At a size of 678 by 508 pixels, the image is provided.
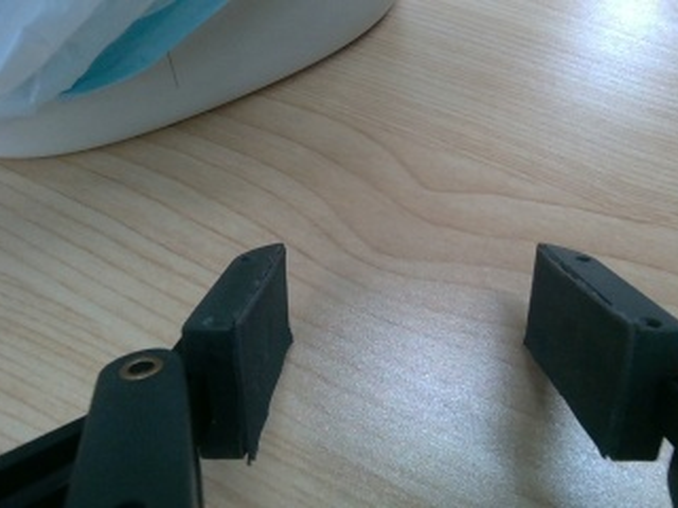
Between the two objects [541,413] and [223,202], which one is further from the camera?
[223,202]

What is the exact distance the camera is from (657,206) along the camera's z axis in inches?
4.80

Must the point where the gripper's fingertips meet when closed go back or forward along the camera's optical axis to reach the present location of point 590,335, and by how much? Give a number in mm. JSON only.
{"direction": "back", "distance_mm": 41}

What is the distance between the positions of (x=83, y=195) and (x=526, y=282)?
12.4cm

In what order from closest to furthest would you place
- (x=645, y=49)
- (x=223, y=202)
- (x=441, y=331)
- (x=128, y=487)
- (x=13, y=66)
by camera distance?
1. (x=128, y=487)
2. (x=13, y=66)
3. (x=441, y=331)
4. (x=223, y=202)
5. (x=645, y=49)

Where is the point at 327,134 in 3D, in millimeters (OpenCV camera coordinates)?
(-3, -37, 142)

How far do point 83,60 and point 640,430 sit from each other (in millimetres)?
116

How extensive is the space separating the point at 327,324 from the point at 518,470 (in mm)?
52

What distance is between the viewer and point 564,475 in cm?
9.1

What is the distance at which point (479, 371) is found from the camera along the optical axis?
10.3cm

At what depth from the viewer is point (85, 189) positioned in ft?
0.449

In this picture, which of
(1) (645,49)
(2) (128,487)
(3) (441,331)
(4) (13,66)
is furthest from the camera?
(1) (645,49)

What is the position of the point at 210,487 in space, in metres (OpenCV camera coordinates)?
(-0.026, 0.047, 0.094)

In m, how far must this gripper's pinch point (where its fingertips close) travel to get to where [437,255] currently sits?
0.013

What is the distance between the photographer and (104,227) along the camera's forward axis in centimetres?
13.0

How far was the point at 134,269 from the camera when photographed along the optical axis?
0.401ft

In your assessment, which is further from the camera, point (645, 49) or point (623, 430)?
point (645, 49)

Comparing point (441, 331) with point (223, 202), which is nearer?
point (441, 331)

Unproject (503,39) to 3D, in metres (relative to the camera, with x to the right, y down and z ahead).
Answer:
(0.059, -0.077, 0.161)

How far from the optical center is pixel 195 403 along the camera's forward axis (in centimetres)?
6.8

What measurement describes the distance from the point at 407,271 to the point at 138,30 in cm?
8.0

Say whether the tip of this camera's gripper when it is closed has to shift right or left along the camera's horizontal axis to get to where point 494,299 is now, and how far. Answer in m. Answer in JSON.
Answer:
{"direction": "right", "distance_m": 0.022}

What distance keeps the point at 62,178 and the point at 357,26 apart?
105 millimetres

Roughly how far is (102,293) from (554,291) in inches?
4.14

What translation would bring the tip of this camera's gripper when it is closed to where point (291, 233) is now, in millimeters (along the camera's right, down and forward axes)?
(-29, -12, 14)

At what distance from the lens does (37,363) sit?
0.111 metres

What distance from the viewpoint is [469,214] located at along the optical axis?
4.90 inches
